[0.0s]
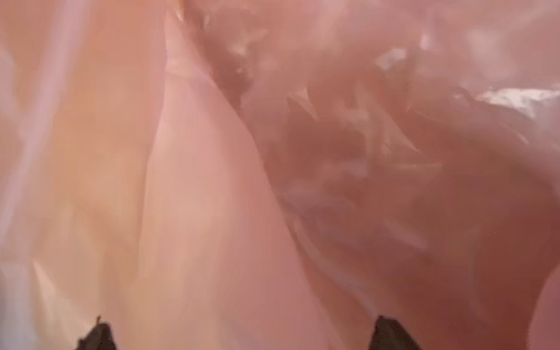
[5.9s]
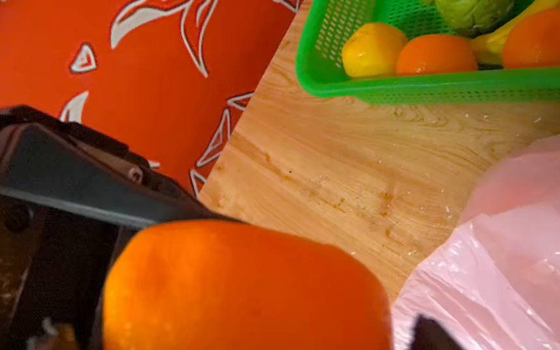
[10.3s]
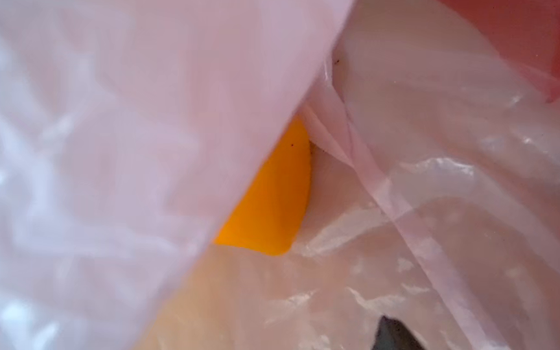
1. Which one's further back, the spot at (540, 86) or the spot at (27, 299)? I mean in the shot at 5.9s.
The spot at (540, 86).
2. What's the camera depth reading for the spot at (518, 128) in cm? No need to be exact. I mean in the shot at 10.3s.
Approx. 14 centimetres.
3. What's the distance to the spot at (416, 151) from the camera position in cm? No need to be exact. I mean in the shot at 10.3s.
Approx. 16 centimetres.
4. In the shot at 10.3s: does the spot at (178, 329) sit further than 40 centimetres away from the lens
No.
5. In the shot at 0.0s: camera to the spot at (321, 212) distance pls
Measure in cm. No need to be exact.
Approx. 16 centimetres.
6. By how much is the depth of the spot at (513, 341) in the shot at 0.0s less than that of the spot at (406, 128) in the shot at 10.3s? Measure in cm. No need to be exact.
3 centimetres.
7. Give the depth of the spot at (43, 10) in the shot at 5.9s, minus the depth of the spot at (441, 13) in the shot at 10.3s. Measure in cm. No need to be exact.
39 centimetres.
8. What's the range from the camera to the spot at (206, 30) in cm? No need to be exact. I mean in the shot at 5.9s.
Approx. 69 centimetres.
